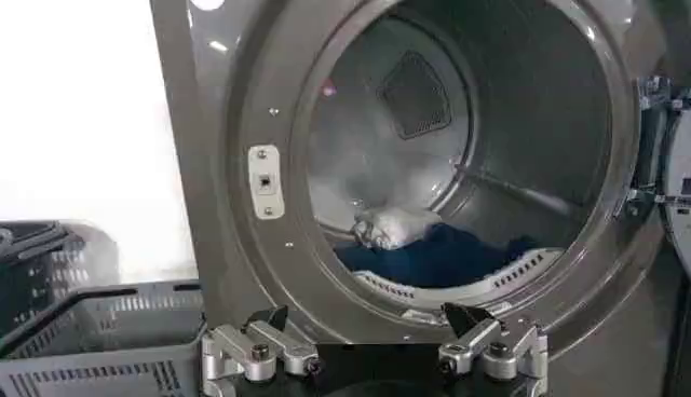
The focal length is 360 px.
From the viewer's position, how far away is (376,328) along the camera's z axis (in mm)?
250

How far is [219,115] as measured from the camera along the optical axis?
20.2 centimetres
